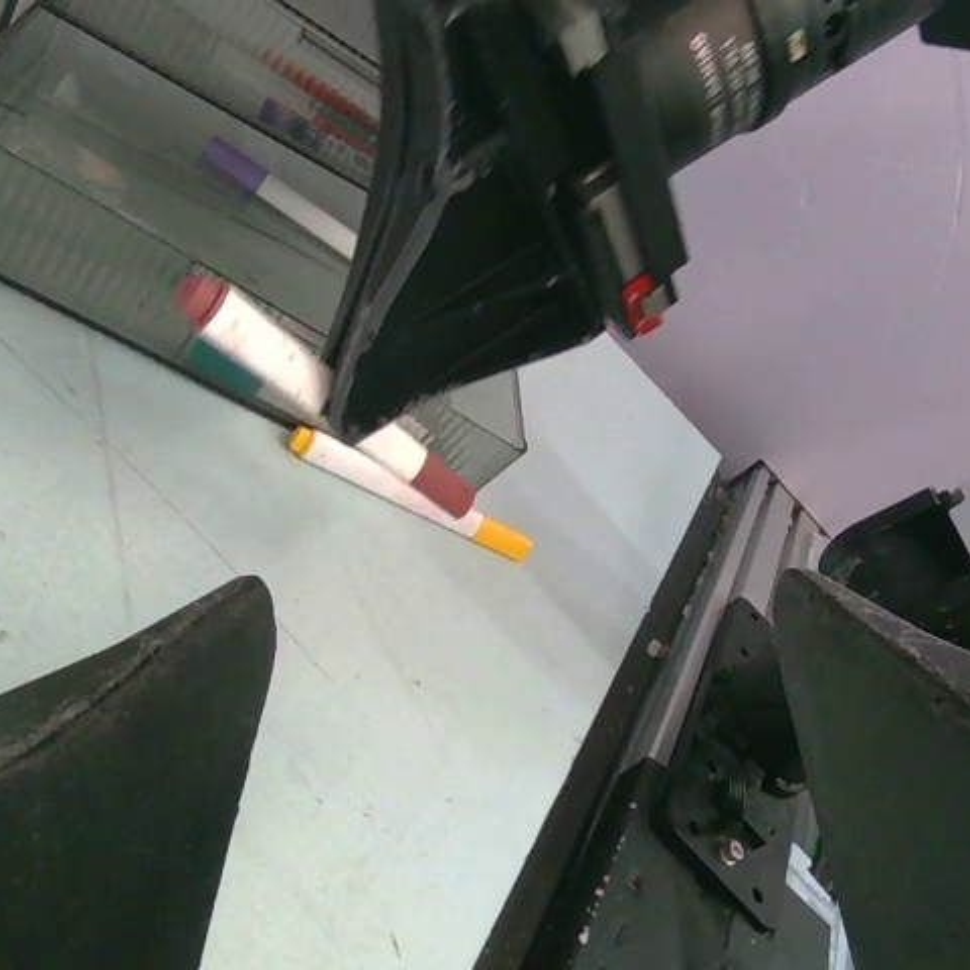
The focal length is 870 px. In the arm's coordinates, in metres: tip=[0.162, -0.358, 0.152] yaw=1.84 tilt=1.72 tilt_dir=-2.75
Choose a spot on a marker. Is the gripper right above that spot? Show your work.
Marker: pixel (231, 324)
Spot straight below the gripper: (155, 902)
Offset right in the picture ≈ -0.058 m (as if seen from straight overhead; perspective puts the point's pixel right of the landing spot)
Offset up in the picture ≈ 0.083 m
Picture right, in the arm's axes = (cos(yaw), sin(yaw)) = (cos(1.84), sin(1.84)) = (-0.266, 0.964)
Picture up, in the arm's axes = (-sin(yaw), cos(yaw)) = (-0.964, -0.266)
Move = offset right × picture right + offset up × picture up = -0.058 × (-0.266, 0.964) + 0.083 × (-0.964, -0.266) = (-0.065, -0.078) m
Target = tip + move = (0.162, -0.358) + (-0.065, -0.078) = (0.097, -0.436) m
Length of the move = √((-0.065)² + (-0.078)²) = 0.102 m
Lined up (within 0.02 m)? 0.102 ≥ 0.02, so no
